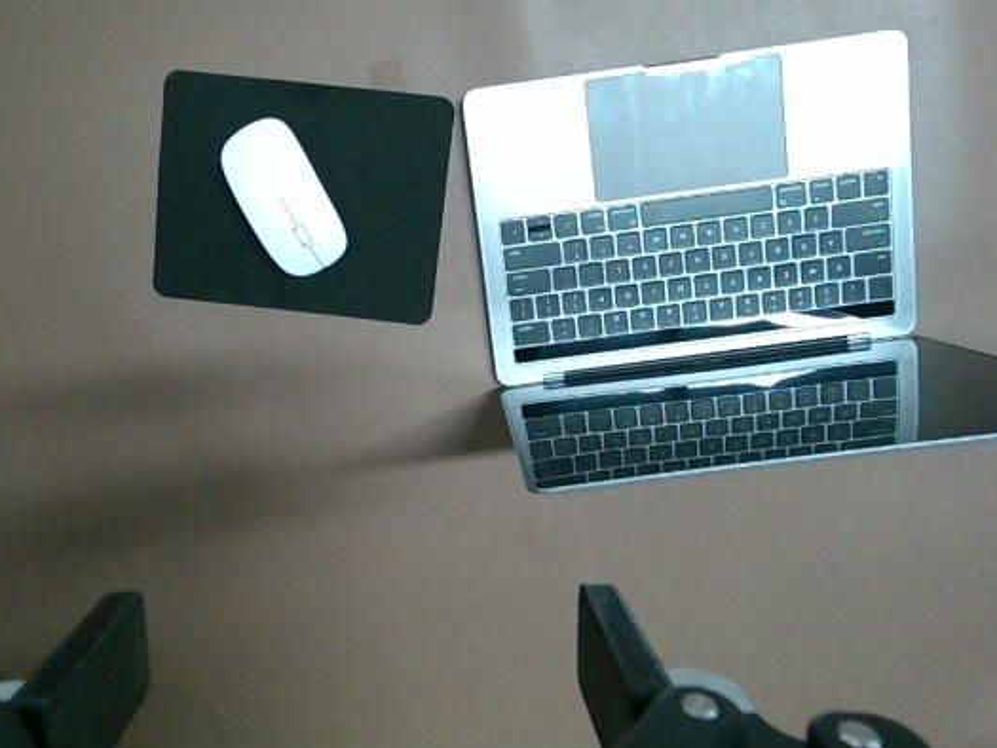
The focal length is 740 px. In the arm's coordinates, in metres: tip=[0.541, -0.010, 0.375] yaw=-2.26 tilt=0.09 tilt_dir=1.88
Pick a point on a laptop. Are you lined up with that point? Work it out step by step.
Laptop: at (696, 224)
Where the gripper would land: (423, 328)
Offset right in the picture ≈ 0.191 m
Offset up in the picture ≈ 0.070 m
Picture right, in the arm's axes = (cos(yaw), sin(yaw)) = (cos(-2.26), sin(-2.26)) = (-0.636, -0.772)
Picture up, in the arm's axes = (-sin(yaw), cos(yaw)) = (0.772, -0.636)
Move = offset right × picture right + offset up × picture up = 0.191 × (-0.636, -0.772) + 0.070 × (0.772, -0.636) = (-0.067, -0.192) m
New position = tip + move = (0.541, -0.010) + (-0.067, -0.192) = (0.474, -0.202) m
Length of the move = √((-0.067)² + (-0.192)²) = 0.203 m
Lined up (within 0.02 m)? 0.203 ≥ 0.02, so no
